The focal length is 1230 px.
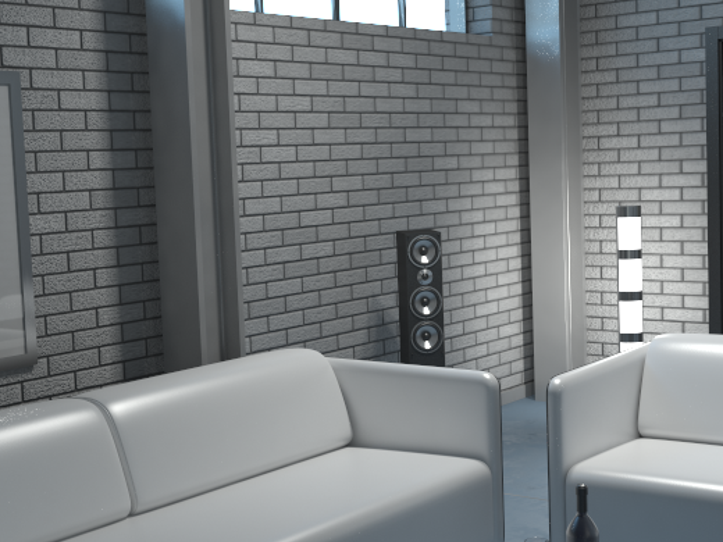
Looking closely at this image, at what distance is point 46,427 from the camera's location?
11.1 feet

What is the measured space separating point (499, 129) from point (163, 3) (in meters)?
2.71

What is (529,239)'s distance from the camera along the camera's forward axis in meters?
7.00

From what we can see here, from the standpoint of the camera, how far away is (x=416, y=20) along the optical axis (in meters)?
6.41

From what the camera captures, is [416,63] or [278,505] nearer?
[278,505]

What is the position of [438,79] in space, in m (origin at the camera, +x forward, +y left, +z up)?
(6.23, -0.39, 0.96)

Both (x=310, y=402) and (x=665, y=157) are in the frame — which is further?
(x=665, y=157)

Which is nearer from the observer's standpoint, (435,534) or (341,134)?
(435,534)

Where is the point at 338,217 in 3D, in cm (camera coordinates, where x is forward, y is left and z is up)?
(561, 11, 24)

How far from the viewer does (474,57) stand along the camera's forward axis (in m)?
6.50

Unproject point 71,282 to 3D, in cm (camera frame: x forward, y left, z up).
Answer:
(438, 104, -4)

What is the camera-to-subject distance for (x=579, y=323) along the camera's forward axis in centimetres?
692

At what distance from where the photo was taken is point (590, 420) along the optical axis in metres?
4.07

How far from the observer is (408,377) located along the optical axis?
13.9 feet

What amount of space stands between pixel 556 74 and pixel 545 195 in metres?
0.65

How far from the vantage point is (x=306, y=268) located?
5433 mm

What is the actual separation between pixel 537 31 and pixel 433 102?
874mm

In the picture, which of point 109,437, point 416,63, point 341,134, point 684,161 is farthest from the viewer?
point 684,161

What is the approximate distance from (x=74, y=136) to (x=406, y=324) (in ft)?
5.80

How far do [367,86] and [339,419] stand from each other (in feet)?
6.52

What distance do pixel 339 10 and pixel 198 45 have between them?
4.79 ft

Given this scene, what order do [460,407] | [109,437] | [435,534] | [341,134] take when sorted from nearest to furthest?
[109,437], [435,534], [460,407], [341,134]

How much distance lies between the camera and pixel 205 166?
460 centimetres
